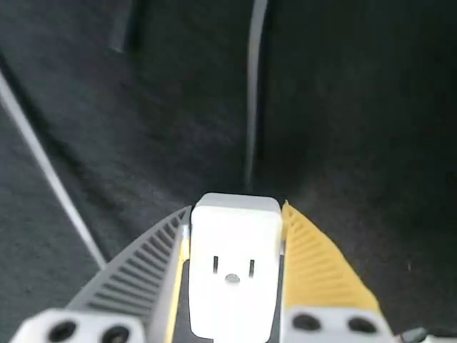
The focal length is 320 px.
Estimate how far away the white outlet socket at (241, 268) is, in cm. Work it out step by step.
Actual size: about 3.1 cm
Edges: (189, 266), (278, 271)
Apparent size = sqrt((278 - 189)^2 + (271 - 266)^2) = 89 px
Distance from the camera = focal length * actual size / apparent size = 320 * 3.1 / 89 = 11.1 cm
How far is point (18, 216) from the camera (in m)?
0.133
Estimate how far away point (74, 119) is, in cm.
11.5
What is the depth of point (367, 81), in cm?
10.8
